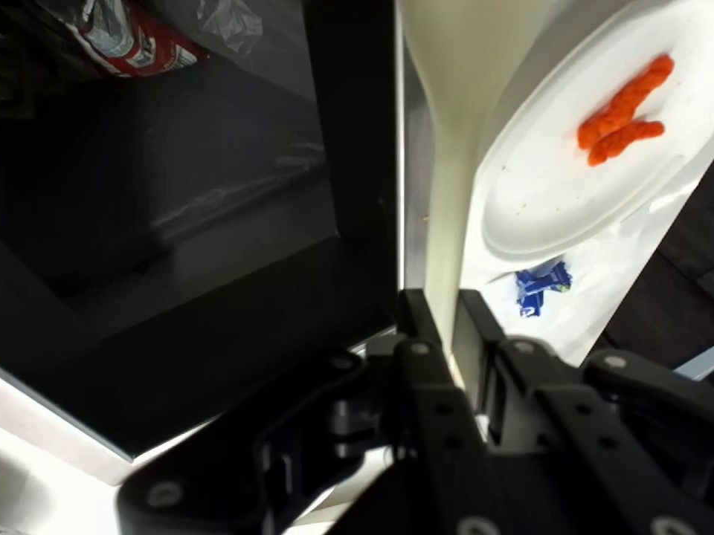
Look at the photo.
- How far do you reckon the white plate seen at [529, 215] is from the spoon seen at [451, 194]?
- Approximately 12.9 centimeters.
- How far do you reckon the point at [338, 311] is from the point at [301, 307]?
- Approximately 2.1 centimeters.
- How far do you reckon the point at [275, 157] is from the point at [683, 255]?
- Approximately 140.0 centimeters.
